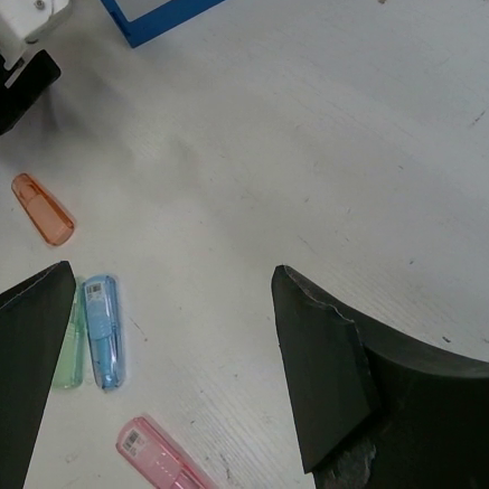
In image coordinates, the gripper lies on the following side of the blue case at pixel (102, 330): right.
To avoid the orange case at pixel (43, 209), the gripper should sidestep right.
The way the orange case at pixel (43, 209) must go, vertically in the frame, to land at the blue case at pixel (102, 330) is down.
